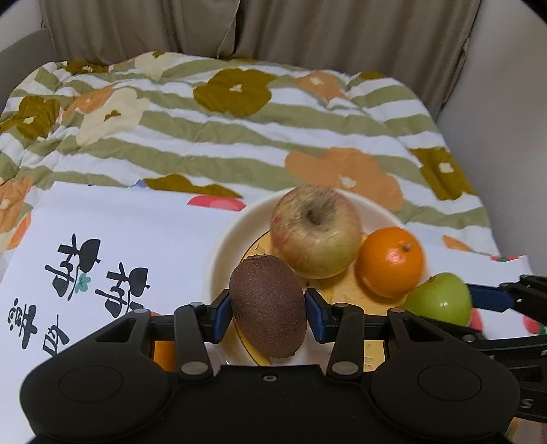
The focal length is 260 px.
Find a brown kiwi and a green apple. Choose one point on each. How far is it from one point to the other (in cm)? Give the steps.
Brown kiwi: at (268, 306), depth ≈ 13.6 cm
Green apple: at (443, 298), depth ≈ 13.9 cm
Difference across the image ≈ 11.8 cm
Depth difference = 13.9 − 13.6 = 0.3 cm
Total distance = √(difference across the image² + depth difference²) = √(11.8² + 0.3²) = 11.8 cm
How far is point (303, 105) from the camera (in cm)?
63.5
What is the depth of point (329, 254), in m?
0.171
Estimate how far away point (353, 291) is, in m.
0.213
